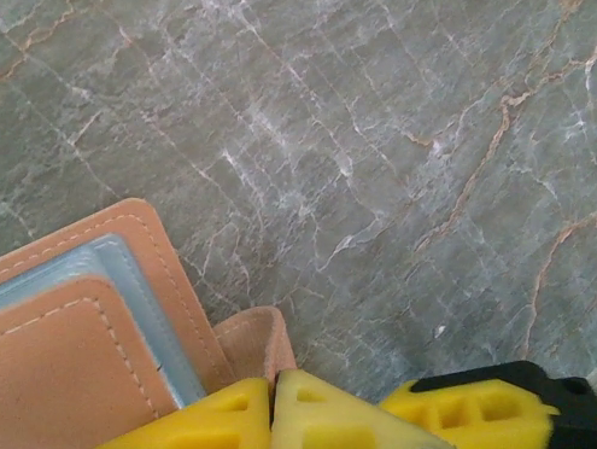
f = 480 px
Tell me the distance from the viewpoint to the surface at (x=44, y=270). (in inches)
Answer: It's 3.7 inches away.
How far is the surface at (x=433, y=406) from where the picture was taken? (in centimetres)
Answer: It's about 13.8 centimetres away.
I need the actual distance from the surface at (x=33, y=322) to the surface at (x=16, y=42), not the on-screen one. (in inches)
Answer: Around 2.2 inches.
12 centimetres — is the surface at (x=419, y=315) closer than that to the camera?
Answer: No.
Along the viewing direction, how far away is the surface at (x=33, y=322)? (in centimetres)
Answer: 8.8 centimetres or so.
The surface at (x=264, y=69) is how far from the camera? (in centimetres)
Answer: Depth: 11.8 centimetres.
